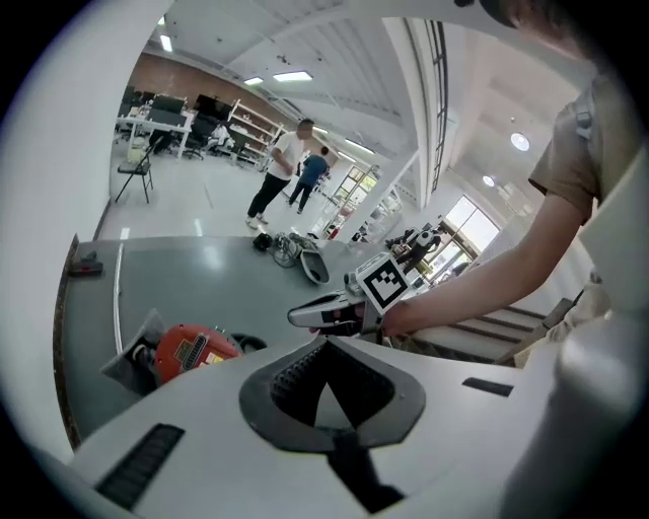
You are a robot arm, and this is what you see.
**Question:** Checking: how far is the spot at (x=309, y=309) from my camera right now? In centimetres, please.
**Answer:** 24.4

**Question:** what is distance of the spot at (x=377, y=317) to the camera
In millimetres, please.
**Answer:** 217

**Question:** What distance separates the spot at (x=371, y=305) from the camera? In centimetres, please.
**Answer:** 21.7

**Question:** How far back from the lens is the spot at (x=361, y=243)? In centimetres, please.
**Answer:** 420.2

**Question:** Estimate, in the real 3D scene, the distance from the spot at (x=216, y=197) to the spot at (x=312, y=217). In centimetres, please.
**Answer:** 251.5

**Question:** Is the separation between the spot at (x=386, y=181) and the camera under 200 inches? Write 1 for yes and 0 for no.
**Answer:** 1

